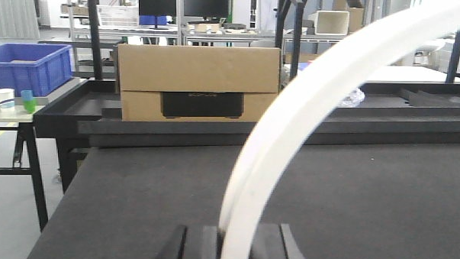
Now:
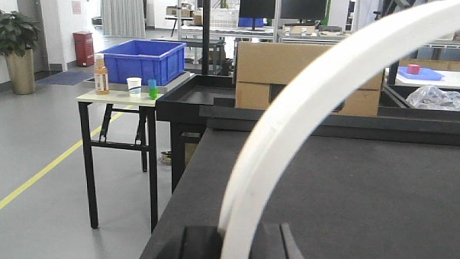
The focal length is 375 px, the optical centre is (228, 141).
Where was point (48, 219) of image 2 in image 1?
out of view
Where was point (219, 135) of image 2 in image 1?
[105, 154]
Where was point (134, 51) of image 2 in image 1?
[7, 57]
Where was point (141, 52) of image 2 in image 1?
[16, 57]
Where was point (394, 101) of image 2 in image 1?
hidden
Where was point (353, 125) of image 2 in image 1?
hidden
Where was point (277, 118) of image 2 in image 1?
moved
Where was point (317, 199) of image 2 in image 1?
hidden
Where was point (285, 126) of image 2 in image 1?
moved
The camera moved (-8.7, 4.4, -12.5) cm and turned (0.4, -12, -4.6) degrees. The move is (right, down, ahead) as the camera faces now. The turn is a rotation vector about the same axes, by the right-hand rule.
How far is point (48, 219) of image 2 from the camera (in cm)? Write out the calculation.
Same point in image 1: out of view, so can't triangulate
Depth ≈ 202.5 cm
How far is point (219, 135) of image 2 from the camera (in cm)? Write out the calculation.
Same point in image 1: (105, 154)
Lens distortion: small
Corrected for the turn = (105, 154) rotated by (-0.4, 12, 4.6) degrees = (187, 150)
Disparity in x = 187 - 219 = -32 px
Pixels from centre = 187 - 228 = -41 px
Depth = (focal length * move right - pixels from centre * move ahead) / disparity = (375 * (-8.7) - (-41) * (-12.5)) / (-32) = (-3262.5 - 512.5) / (-32) = -3775 / (-32) = 118.0 cm
